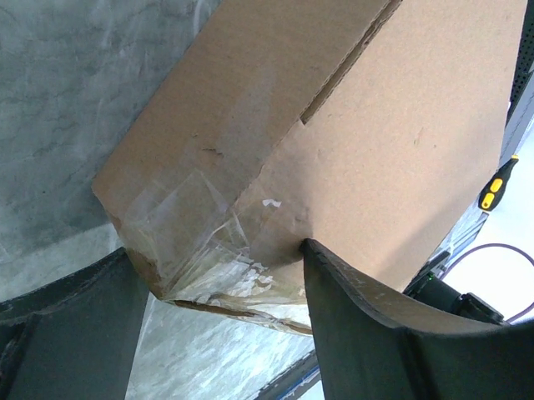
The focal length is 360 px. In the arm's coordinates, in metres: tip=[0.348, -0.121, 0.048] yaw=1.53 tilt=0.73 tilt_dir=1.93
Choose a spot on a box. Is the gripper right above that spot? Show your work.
Box: at (314, 132)
Spot straight below the gripper: (227, 244)
Error right in the picture: about 0.015 m
Error up in the picture: about 0.055 m
Picture right, in the arm's axes = (cos(yaw), sin(yaw)) = (cos(1.53), sin(1.53)) = (0.041, 0.999)
Picture up, in the arm's axes = (-sin(yaw), cos(yaw)) = (-0.999, 0.041)
Move = error right * picture right + error up * picture up = 0.015 * (0.041, 0.999) + 0.055 * (-0.999, 0.041) = (-0.054, 0.017) m
New position = tip + move = (0.348, -0.121) + (-0.054, 0.017) = (0.294, -0.104) m
Distance to move = sqrt((-0.054)^2 + 0.017^2) = 0.057 m
Lined up (within 0.02 m)? 0.057 >= 0.02, so no
